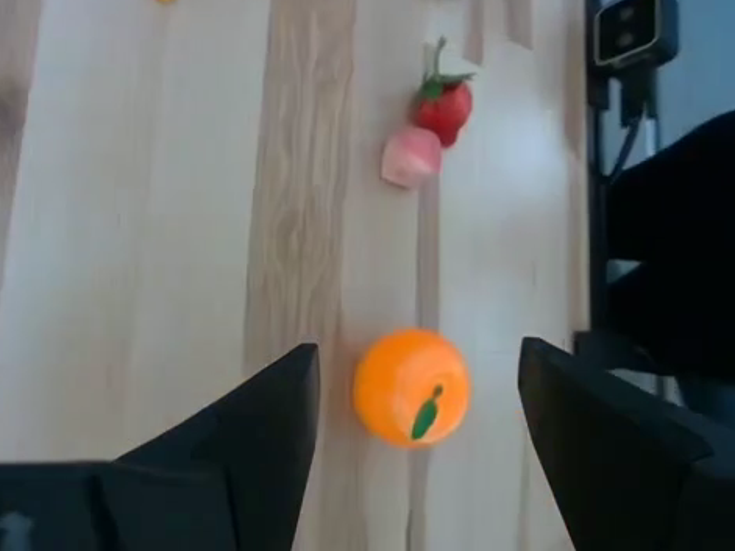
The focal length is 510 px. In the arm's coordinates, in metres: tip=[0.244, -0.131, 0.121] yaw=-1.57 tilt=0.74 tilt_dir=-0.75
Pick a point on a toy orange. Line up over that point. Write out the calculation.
Toy orange: at (411, 386)
Going straight down, the gripper lands at: (237, 363)
Offset right in the picture ≈ 0.059 m
Offset up in the picture ≈ -0.009 m
Picture right, in the arm's axes = (cos(yaw), sin(yaw)) = (cos(-1.57), sin(-1.57)) = (0.001, -1.000)
Picture up, in the arm's axes = (-sin(yaw), cos(yaw)) = (1.000, 0.001)
Move = offset right × picture right + offset up × picture up = 0.059 × (0.001, -1.000) + (-0.009) × (1.000, 0.001) = (-0.009, -0.059) m
Goal = tip + move = (0.244, -0.131) + (-0.009, -0.059) = (0.235, -0.190) m
Distance to move = √((-0.009)² + (-0.059)²) = 0.060 m
Lined up before moving (within 0.02 m)? 0.060 ≥ 0.02, so no
